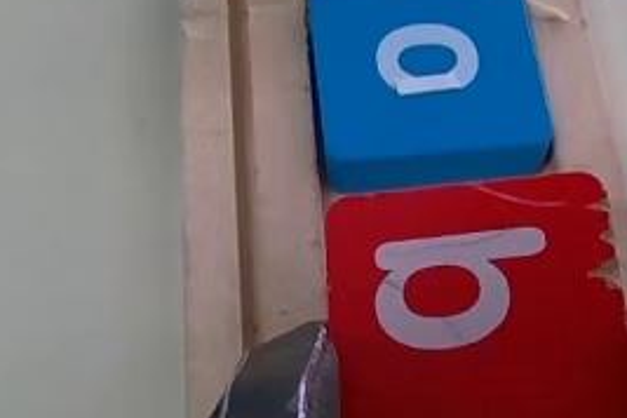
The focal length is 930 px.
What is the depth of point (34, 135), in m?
0.130
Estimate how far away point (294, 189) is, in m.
0.124
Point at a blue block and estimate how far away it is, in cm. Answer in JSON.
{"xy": [428, 64], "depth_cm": 12.7}
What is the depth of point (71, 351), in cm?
11.7
